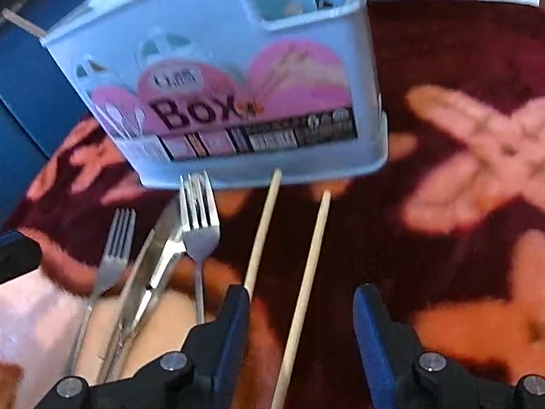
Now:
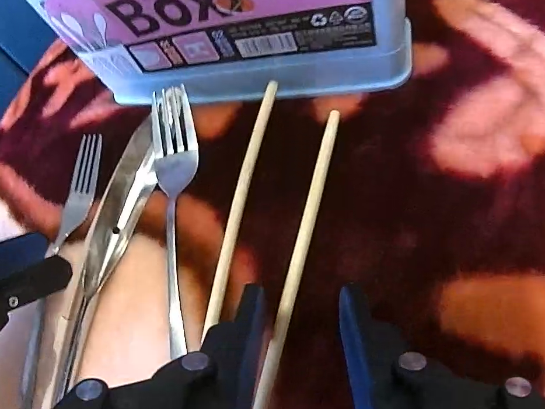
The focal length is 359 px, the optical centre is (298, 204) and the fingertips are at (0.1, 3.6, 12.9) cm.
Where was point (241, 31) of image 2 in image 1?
[254, 130]
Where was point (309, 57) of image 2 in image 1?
[306, 150]
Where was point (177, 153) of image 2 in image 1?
[201, 227]
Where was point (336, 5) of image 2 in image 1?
[326, 109]
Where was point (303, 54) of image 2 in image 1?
[301, 148]
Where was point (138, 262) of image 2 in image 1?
[170, 312]
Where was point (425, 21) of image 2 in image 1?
[397, 114]
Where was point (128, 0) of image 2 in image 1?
[167, 100]
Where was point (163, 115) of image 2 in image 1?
[189, 195]
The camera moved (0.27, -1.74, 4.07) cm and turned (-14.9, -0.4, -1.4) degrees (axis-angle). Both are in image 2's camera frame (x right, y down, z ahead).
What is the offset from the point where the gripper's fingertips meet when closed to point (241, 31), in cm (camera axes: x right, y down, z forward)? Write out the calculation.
In image 1: (254, 130)
Lens distortion: too large to triangulate
Depth ≈ 13.9 cm
Right of the camera ≈ -2.4 cm
Down from the camera ≈ -7.3 cm
Offset = (right, down, depth) − fingertips = (-2.4, -7.3, 13.9) − (0.1, 3.6, 12.9) = (-2.5, -10.9, 1.0) cm
Would closing now pinch that exact spot? no
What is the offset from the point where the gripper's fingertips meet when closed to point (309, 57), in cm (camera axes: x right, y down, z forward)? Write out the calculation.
In image 1: (306, 150)
Lens distortion: small
With the camera's turn undone = (306, 150) rotated by (14.9, 0.4, 1.4) degrees = (312, 49)
Parallax in y = 49 − 57 = -8 px, too small to triangulate
Depth ≈ 15.1 cm
Right of the camera ≈ 0.5 cm
Down from the camera ≈ -6.6 cm
Offset = (right, down, depth) − fingertips = (0.5, -6.6, 15.1) − (0.1, 3.6, 12.9) = (0.4, -10.2, 2.2) cm
Would closing now pinch that exact spot? no
